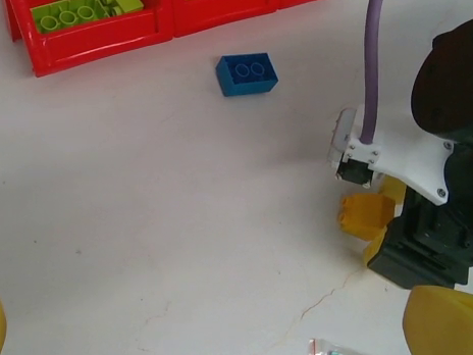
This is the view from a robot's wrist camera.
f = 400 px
**left/right distance from the fingertips to the blue lego
Answer in a sentence.**
The lateral shift required before the jaws line up with the blue lego is 4.1 cm right.

**Compute the distance along the gripper's forward axis from the finger tips to the blue lego. Answer in a sentence.**
Along the gripper's pointing direction, the blue lego lies ahead of the fingertips by 28.7 cm.

